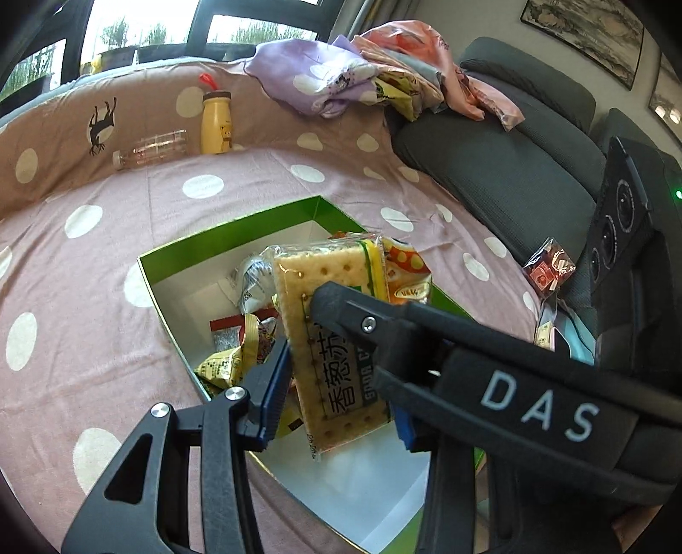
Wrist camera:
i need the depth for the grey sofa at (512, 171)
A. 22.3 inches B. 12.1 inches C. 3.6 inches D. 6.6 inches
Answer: A.
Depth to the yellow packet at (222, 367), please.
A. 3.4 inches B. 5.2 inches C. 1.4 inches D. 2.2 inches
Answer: B.
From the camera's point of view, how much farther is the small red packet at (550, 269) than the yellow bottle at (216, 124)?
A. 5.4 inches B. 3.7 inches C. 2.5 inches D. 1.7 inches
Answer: C.
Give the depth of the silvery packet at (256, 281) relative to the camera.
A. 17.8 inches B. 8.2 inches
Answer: B.
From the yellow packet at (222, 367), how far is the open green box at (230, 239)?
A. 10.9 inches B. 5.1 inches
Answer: B.
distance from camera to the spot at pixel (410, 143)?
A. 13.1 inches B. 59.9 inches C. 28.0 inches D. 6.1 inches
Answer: C.
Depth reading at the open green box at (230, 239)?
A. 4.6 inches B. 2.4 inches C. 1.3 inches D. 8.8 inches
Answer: D.
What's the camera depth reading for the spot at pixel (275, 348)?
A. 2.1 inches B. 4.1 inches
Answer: B.
